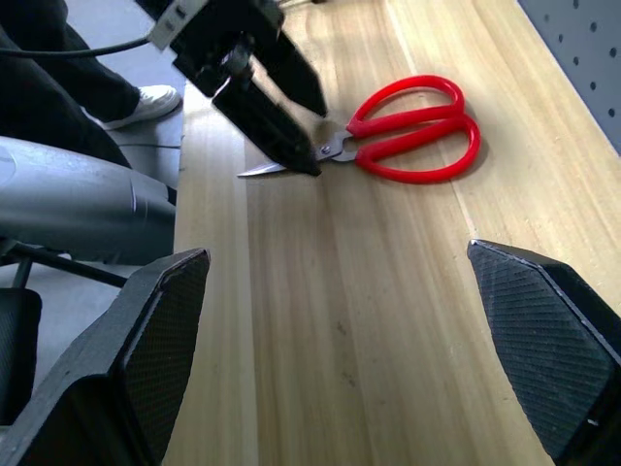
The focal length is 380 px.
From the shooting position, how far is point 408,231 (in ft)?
0.771

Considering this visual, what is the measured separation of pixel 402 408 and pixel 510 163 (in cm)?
16.5

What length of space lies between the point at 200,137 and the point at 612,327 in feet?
0.965

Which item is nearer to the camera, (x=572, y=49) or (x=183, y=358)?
(x=183, y=358)

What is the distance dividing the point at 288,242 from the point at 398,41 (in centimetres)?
19.9

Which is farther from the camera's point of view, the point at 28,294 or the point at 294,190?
the point at 28,294

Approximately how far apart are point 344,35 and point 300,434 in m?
0.310

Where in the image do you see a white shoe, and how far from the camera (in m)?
(142, 103), 1.294 m

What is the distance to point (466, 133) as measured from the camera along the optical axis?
0.850ft

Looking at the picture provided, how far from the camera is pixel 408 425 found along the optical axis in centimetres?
18.6

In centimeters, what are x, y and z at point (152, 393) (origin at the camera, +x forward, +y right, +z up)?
(6.6, -2.7, -2.8)

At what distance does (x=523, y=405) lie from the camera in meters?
0.080

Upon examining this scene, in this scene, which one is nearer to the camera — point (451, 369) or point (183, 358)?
point (183, 358)

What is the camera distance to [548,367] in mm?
71

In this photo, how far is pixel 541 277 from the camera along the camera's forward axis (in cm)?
7.3

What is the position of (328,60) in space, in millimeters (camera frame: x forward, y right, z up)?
(321, 20, 145)

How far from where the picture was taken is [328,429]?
0.192m

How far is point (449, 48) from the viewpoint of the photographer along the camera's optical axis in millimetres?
302
